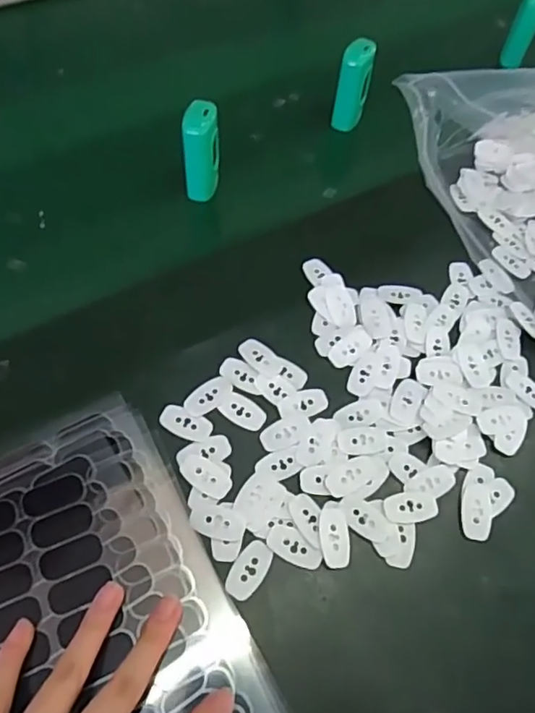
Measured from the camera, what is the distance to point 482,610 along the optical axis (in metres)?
0.300

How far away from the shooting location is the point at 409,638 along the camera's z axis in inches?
11.50

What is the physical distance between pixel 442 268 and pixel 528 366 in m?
0.089

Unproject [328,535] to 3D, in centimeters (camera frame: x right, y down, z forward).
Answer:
(3.3, 9.7, 30.9)

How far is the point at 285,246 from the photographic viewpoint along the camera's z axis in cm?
41.2

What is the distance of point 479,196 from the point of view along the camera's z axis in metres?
0.441

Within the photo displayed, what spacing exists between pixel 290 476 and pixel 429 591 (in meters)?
0.094

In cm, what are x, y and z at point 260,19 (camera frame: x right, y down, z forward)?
(-0.7, -34.2, 57.9)

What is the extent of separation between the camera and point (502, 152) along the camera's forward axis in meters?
0.457

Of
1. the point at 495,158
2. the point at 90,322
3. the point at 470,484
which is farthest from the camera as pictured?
the point at 495,158

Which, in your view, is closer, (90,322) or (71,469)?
(71,469)

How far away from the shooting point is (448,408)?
348mm

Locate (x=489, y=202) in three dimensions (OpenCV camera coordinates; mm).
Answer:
(170, -119, 438)

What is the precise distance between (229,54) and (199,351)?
34.2 cm

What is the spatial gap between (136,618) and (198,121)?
12.21 inches

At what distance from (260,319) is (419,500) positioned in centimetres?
14.8

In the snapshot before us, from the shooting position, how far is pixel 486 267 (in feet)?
1.348

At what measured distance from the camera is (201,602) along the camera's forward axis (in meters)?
0.286

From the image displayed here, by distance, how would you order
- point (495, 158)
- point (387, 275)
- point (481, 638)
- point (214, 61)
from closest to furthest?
point (481, 638) < point (387, 275) < point (495, 158) < point (214, 61)

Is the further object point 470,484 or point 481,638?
point 470,484

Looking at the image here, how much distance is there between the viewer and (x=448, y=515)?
0.322 metres

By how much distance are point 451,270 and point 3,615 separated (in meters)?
0.344

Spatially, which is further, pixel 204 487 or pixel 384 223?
pixel 384 223
